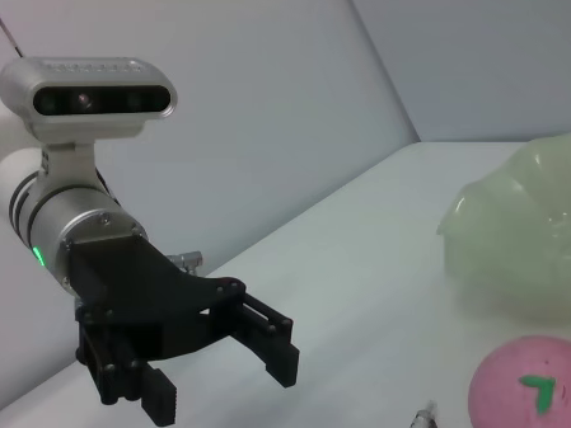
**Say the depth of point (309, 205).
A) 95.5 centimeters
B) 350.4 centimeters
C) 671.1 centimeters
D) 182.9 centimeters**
A

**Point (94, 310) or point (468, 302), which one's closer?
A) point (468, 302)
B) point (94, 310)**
B

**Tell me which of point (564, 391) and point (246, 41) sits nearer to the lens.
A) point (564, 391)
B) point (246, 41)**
A

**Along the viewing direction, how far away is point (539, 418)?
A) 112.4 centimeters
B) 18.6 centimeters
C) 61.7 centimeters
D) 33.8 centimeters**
D

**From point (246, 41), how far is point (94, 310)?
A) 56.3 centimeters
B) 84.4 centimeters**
A

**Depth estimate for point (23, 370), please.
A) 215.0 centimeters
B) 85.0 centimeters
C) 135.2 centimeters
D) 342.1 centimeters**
B

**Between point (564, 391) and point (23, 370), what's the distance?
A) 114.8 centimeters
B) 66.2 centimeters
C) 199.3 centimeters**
B

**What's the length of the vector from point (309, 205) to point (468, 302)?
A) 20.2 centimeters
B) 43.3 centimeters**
B

